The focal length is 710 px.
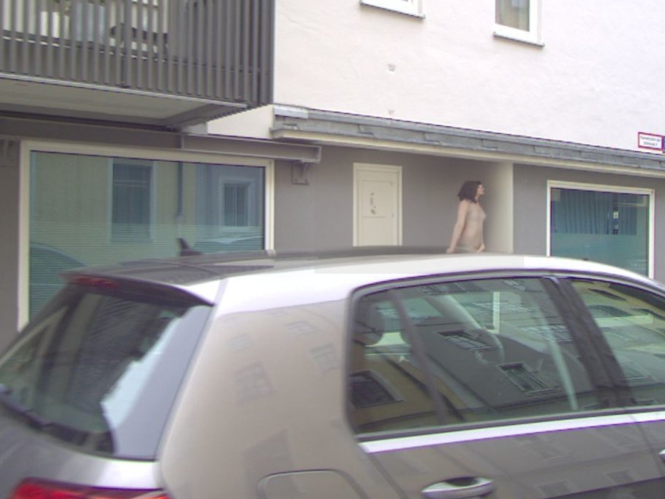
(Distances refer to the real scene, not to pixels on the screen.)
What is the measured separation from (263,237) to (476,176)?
2988mm

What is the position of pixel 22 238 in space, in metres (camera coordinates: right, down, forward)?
(-2.46, -0.08, 5.41)

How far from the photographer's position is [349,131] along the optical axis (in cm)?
704

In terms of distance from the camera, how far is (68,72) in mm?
4098

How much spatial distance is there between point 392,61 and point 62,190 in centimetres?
367

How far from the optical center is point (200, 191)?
21.5 feet

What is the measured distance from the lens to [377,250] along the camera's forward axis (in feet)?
25.3

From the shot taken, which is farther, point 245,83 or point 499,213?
point 499,213

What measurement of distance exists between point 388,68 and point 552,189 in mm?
3178

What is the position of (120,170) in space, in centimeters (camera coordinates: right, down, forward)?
(-185, -67, 606)

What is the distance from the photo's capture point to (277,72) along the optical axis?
6689mm

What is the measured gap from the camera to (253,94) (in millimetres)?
4893

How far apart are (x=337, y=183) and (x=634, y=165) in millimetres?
4911

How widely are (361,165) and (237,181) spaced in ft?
4.46

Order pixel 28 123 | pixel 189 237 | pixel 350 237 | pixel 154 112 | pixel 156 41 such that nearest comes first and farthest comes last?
pixel 156 41
pixel 28 123
pixel 154 112
pixel 189 237
pixel 350 237

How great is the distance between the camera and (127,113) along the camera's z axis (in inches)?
224

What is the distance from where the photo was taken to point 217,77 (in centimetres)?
468

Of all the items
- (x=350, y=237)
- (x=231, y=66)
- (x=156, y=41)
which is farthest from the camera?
(x=350, y=237)

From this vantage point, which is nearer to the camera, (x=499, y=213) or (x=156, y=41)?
(x=156, y=41)

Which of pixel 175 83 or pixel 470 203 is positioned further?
pixel 470 203

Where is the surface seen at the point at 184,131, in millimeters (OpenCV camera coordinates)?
(-1276, -966, 5995)

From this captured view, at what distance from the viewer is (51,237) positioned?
5674mm

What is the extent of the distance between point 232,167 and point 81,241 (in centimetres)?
165
